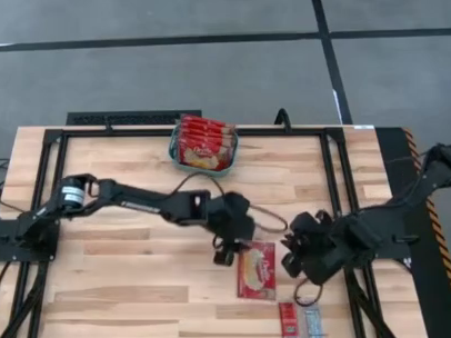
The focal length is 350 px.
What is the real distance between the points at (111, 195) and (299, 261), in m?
0.447
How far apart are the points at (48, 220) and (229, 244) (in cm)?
44.3
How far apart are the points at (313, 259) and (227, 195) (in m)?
0.224
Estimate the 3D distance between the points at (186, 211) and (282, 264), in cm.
25.0
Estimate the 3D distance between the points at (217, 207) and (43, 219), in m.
0.398
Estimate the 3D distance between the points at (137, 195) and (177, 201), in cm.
9.5
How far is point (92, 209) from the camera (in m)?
0.726
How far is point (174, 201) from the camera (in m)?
0.793
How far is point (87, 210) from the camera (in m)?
0.719
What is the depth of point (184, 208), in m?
0.796
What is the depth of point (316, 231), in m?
0.798
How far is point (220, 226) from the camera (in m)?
0.861
